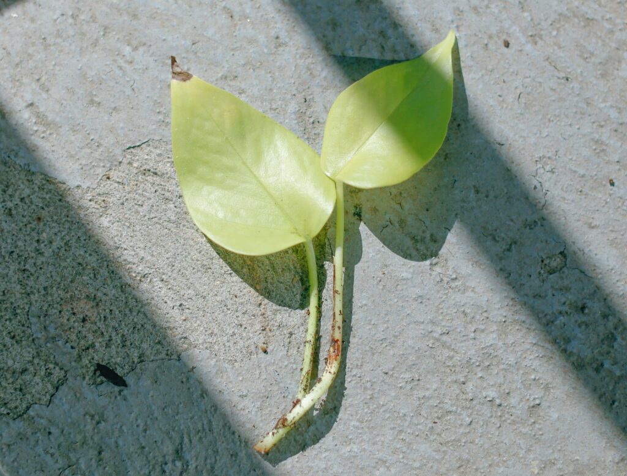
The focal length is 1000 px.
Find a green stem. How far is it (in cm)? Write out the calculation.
Location: (334, 347)
Endpoints: (266, 452), (343, 183)
Apparent span = sqrt((343 - 266)**2 + (452 - 183)**2) = 280 px
Physical span ~ 10.5 cm
Depth = focal length * physical span / apparent span = 1000 * 10.5 / 280 = 37.5 cm
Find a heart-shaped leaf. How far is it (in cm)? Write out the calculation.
Location: (244, 171)
Endpoints: (171, 84), (305, 240)
Apparent span = sqrt((305 - 171)**2 + (240 - 84)**2) = 206 px
Physical span ~ 7.6 cm
Depth = focal length * physical span / apparent span = 1000 * 7.6 / 206 = 36.9 cm
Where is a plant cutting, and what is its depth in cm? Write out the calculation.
Location: (303, 184)
Endpoints: (256, 447), (450, 33)
Apparent span = sqrt((450 - 256)**2 + (447 - 33)**2) = 457 px
Physical span ~ 17.0 cm
Depth = focal length * physical span / apparent span = 1000 * 17.0 / 457 = 37.2 cm
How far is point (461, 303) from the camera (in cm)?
38.6
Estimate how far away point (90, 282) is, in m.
0.390
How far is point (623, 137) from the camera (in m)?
0.388
